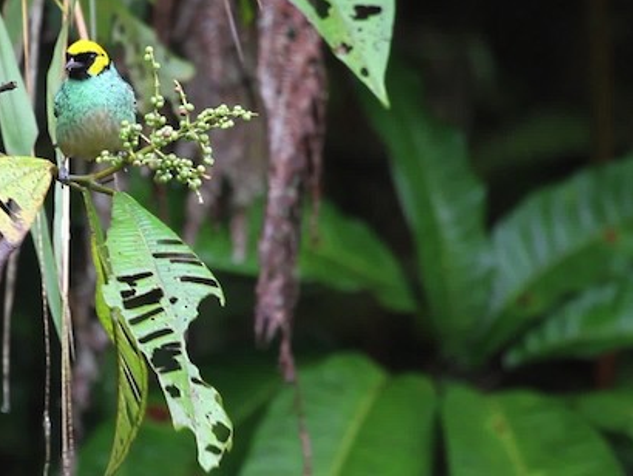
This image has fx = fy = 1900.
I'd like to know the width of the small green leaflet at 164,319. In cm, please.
6.7 centimeters
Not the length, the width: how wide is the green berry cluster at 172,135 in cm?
8.6 centimeters
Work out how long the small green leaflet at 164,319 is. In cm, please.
17.1 centimeters
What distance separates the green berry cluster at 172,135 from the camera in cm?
107.9 centimeters
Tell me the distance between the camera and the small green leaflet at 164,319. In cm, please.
112.8 centimeters
